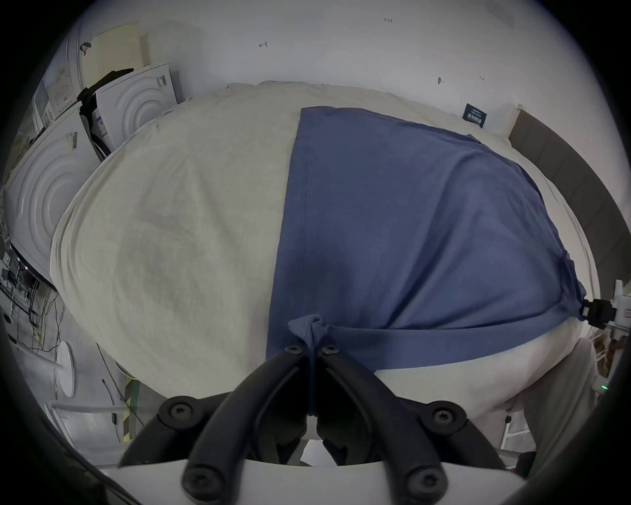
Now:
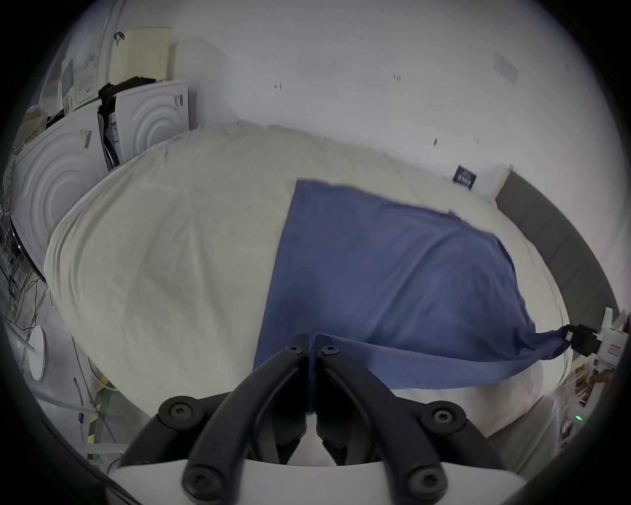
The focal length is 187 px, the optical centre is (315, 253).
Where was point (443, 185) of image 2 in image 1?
[454, 119]
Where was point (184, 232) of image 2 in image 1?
[182, 171]
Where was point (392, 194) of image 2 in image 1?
[405, 118]
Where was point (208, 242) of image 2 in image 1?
[209, 170]
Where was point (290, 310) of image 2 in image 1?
[315, 214]
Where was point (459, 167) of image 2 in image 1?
[468, 105]
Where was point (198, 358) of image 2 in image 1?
[198, 292]
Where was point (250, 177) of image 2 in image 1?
[250, 116]
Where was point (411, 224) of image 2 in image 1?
[433, 141]
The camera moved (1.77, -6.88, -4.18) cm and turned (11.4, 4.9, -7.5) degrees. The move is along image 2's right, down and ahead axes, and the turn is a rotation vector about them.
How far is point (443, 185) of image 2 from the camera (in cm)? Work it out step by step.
Match in image 1: (454, 119)
Lens distortion: too large to triangulate
Depth: about 73.1 cm
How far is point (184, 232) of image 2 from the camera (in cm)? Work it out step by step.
Match in image 1: (182, 171)
Lens distortion: too large to triangulate
Depth: about 25.7 cm
